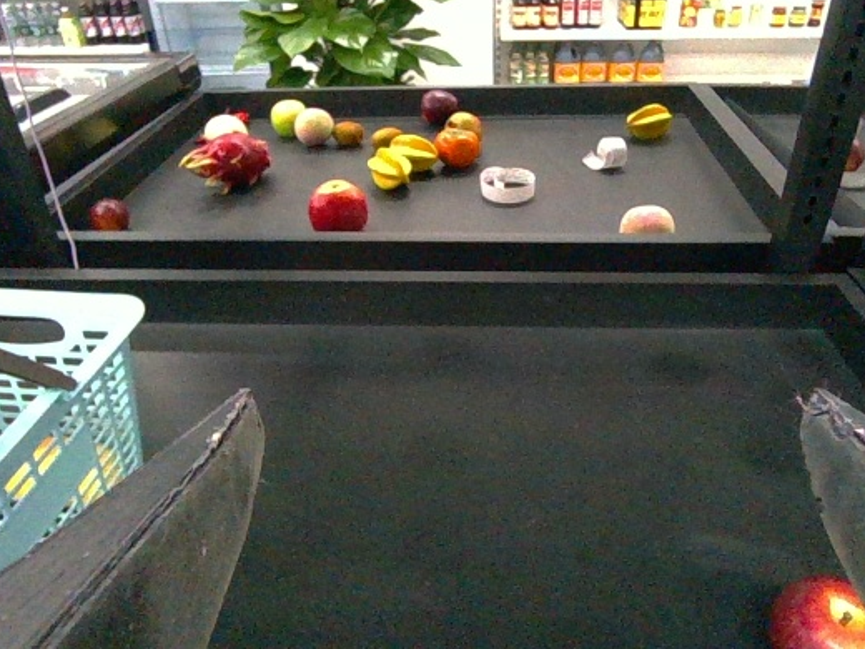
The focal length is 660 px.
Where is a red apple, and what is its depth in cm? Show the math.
Pixel: (335, 207)
Edge pixels: (308, 205), (366, 205)
Span in pixels = 366 - 308 = 58 px
Actual span ~ 9.0 cm
Depth = focal length * actual span / span in pixels = 660 * 9.0 / 58 = 102.4 cm
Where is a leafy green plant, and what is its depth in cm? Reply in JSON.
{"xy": [338, 40], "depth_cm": 218.6}
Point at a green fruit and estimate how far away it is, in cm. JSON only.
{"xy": [286, 108], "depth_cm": 142.9}
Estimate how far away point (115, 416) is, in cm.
54.5
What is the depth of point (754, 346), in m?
0.791
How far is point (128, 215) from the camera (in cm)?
110.4
